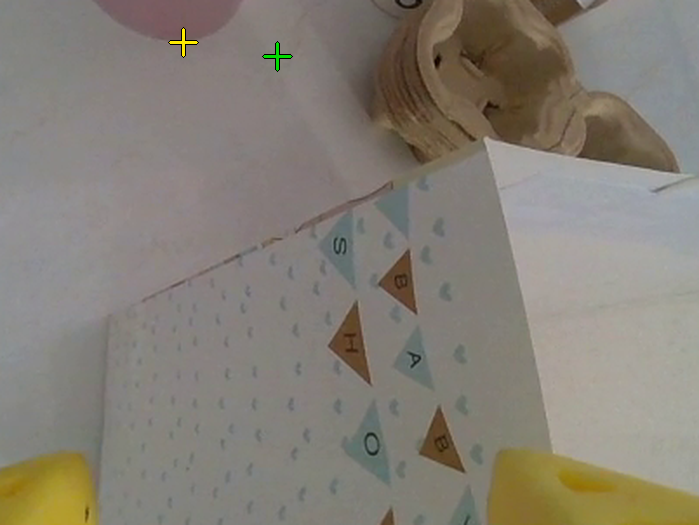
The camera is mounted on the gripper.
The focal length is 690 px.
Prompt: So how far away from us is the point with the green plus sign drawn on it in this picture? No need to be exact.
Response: approx. 16 in

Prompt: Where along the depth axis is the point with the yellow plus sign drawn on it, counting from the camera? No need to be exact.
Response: approx. 15 in

